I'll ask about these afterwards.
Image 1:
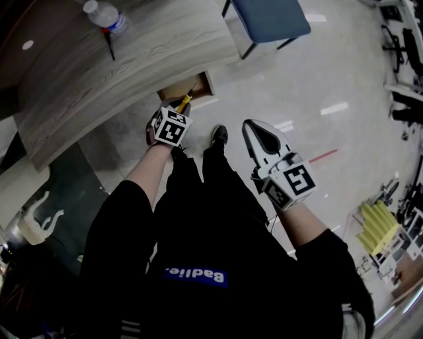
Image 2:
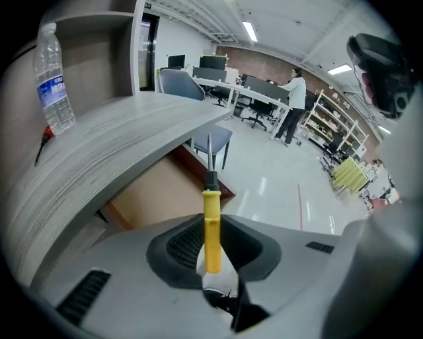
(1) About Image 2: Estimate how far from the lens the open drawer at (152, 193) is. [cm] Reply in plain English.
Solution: From where the picture was taken, the open drawer at (152, 193) is about 18.6cm away.
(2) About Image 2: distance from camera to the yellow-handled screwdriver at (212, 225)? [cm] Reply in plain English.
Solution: The z-distance from the camera to the yellow-handled screwdriver at (212, 225) is 10.4cm.
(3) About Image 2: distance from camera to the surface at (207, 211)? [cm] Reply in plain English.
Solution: From the lens, the surface at (207, 211) is about 10.9cm away.
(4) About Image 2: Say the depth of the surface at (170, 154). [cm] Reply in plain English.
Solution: The photo places the surface at (170, 154) at a depth of 25.1cm.
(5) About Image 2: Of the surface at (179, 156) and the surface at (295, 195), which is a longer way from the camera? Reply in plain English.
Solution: Of the surface at (179, 156) and the surface at (295, 195), the one with the larger depth is the surface at (295, 195).
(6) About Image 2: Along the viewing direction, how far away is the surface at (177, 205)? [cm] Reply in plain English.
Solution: The range from the camera to the surface at (177, 205) is 20.3cm.
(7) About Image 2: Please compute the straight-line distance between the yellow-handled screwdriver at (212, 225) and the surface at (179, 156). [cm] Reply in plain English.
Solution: The Euclidean distance from the yellow-handled screwdriver at (212, 225) to the surface at (179, 156) measures 18.6cm.
